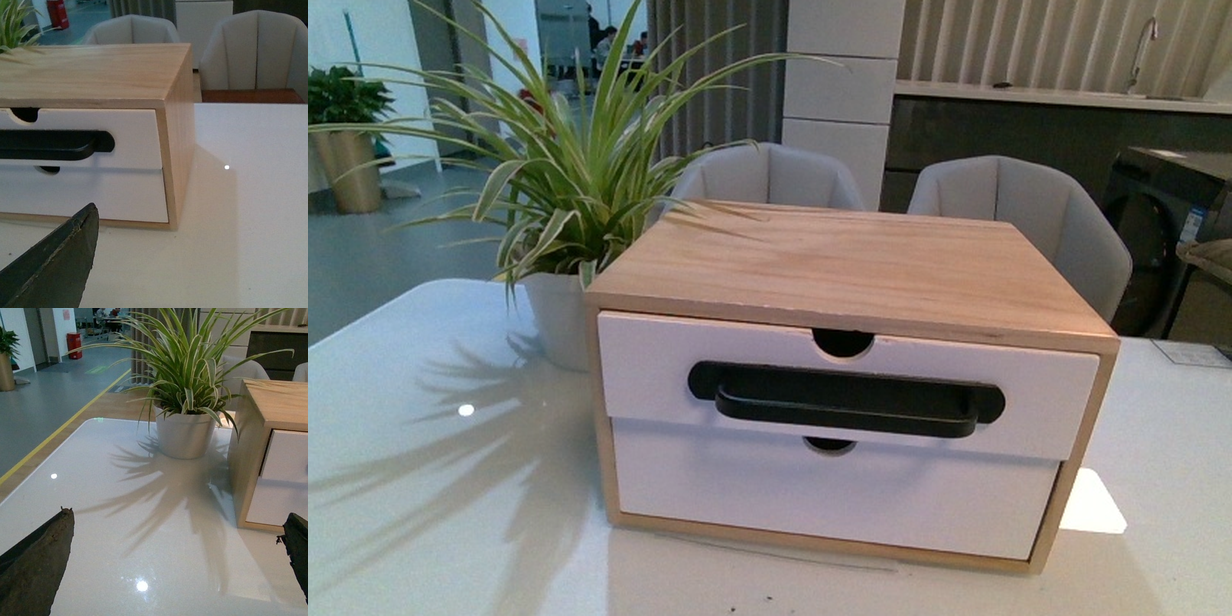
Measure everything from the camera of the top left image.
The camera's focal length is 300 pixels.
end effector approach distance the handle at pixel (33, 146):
217 mm.
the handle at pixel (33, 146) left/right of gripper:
Left.
